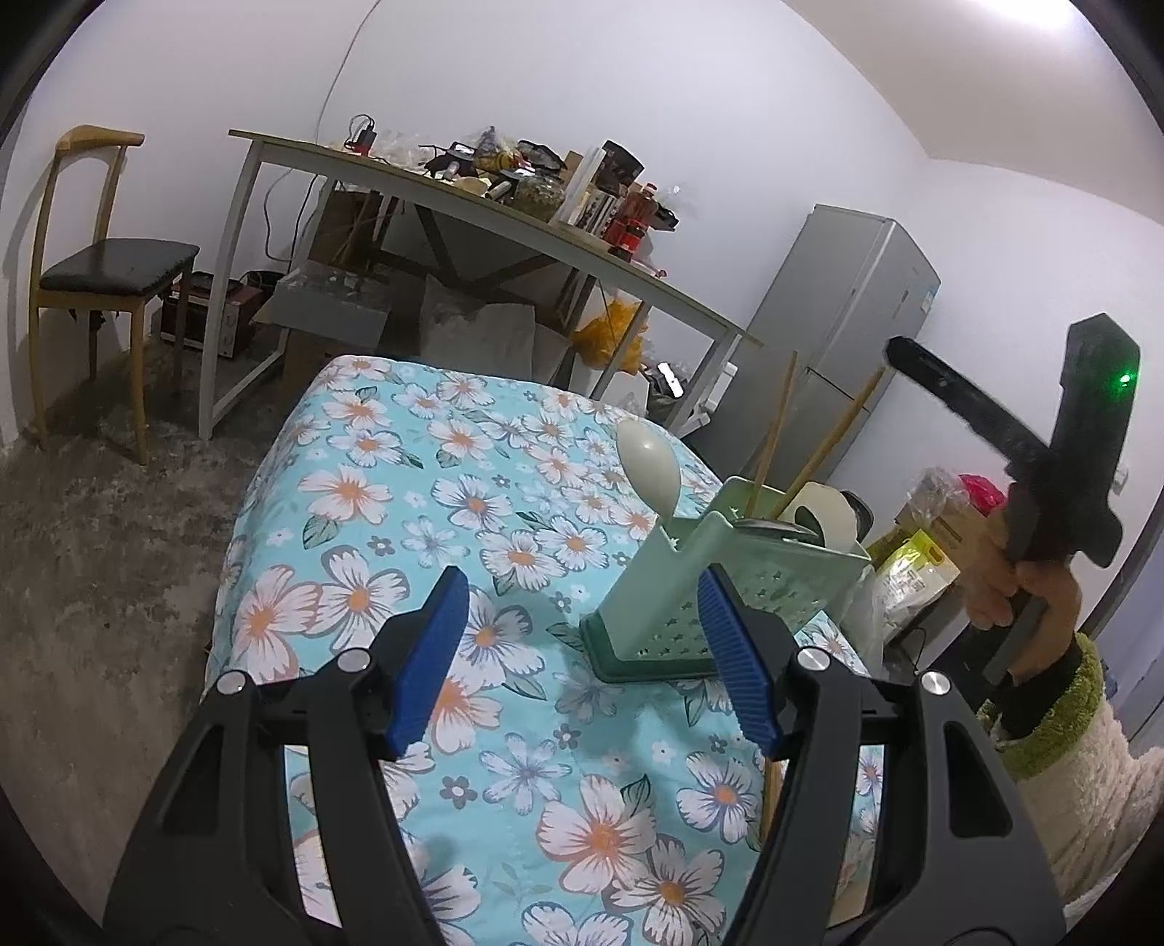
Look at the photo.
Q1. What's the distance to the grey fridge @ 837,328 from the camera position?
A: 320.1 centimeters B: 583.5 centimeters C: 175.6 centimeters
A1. C

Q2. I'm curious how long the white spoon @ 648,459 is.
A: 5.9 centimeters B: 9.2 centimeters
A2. A

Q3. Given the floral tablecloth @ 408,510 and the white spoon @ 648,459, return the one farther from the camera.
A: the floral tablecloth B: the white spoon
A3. A

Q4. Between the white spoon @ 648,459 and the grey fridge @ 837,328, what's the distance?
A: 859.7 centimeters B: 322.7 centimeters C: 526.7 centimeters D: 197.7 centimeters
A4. D

